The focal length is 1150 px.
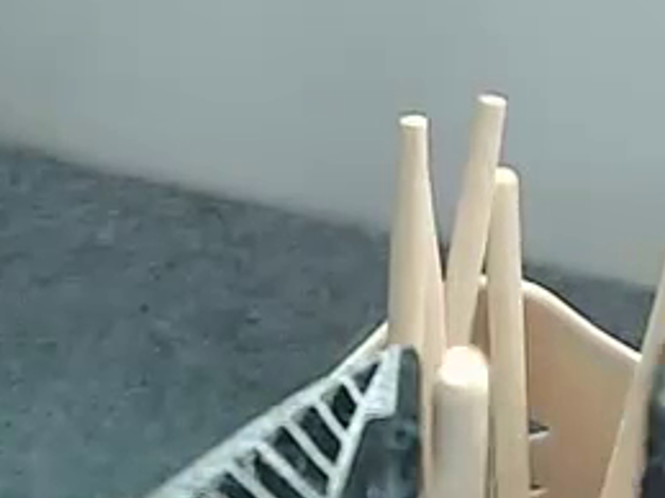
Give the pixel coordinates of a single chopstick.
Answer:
[458,483]

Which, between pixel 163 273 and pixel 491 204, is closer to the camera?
pixel 491 204

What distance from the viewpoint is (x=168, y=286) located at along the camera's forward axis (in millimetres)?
432

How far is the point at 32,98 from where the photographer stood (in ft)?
1.61

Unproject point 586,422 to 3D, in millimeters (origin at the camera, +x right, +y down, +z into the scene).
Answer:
(41, 29, 188)

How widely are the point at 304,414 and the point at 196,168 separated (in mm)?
369

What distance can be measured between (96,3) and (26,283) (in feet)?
0.35

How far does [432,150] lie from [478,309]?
24.0 centimetres

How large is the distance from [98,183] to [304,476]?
0.39 m

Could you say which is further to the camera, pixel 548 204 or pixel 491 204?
pixel 548 204

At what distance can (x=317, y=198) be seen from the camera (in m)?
0.46

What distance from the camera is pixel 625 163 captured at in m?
0.39

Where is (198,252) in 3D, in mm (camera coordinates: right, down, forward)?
(-49, 1, 446)

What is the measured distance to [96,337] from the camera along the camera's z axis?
0.41 m

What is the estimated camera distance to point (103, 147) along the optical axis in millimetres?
491

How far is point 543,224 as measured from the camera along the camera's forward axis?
422mm

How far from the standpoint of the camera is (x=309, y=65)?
421 mm
